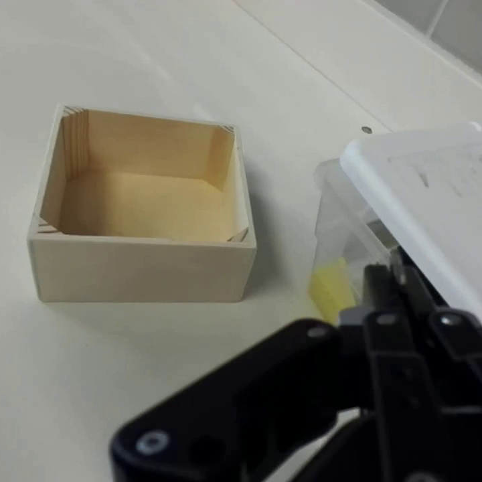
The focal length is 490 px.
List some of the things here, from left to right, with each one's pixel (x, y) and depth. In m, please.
1. wooden box: [128, 207]; 0.381 m
2. yellow sponge: [329, 289]; 0.340 m
3. clear plastic container: [351, 237]; 0.305 m

